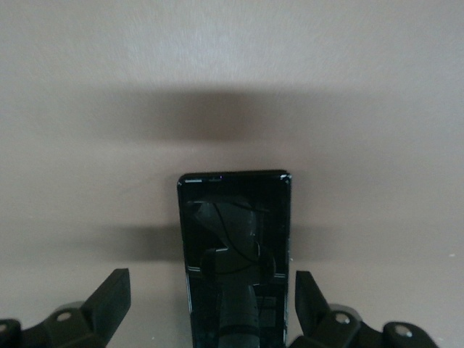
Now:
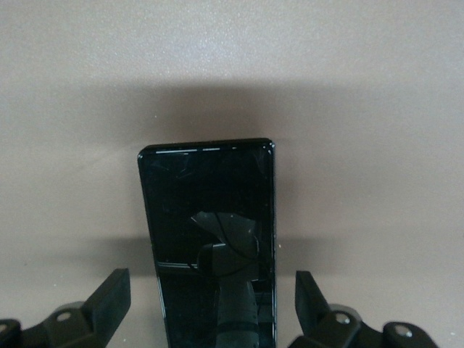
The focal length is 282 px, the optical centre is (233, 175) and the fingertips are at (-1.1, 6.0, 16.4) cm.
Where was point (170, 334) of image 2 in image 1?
[194, 332]
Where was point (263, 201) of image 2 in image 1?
[281, 222]
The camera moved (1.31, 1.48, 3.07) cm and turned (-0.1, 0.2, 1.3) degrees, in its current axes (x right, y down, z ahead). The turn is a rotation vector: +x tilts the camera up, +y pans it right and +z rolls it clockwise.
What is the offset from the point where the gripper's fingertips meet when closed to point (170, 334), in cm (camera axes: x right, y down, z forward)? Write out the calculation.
Match in image 1: (194, 332)
Lens distortion: small
With the camera's turn undone = (194, 332) rotated by (0.1, -0.2, -1.3) degrees = (197, 332)
Parallax in x = 197 − 170 = 27 px
Pixels from centre = 197 − 233 = -36 px
Depth = (focal length × move right − pixels from centre × move ahead) / parallax = (282 × 1.31 − (-36) × 3.07) / 27 = (369.42 − (-110.52)) / 27 = 479.94 / 27 = 17.8 cm
Right of the camera ≈ -4.1 cm
Down from the camera ≈ 10.2 cm
From the fingertips = (right, down, depth) − fingertips = (-4.1, 10.2, 17.8) − (-1.1, 6.0, 16.4) = (-3.0, 4.2, 1.4) cm
Would closing now pinch that exact spot? no
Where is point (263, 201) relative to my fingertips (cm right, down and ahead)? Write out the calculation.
Match in image 1: (281, 222)
Lens distortion: small
With the camera's turn undone = (281, 222) rotated by (0.1, -0.2, -1.3) degrees = (281, 220)
Parallax in y = 220 − 201 = 19 px
Pixels from centre = 220 − 175 = 45 px
Depth = (focal length × move down − pixels from centre × move ahead) / parallax = (282 × 1.48 − 45 × 3.07) / 19 = (417.36 − 138.15) / 19 = 279.21 / 19 = 14.7 cm
Right of the camera = (x − centre x) × depth / focal length = (263 − 233) × 14.7 / 282 = 1.6 cm
Down from the camera = (y − centre y) × depth / focal length = (201 − 175) × 14.7 / 282 = 1.4 cm
From the fingertips = (right, down, depth) − fingertips = (1.6, 1.4, 14.7) − (-1.1, 6.0, 16.4) = (2.7, -4.6, -1.7) cm
Would closing now pinch that exact spot? no
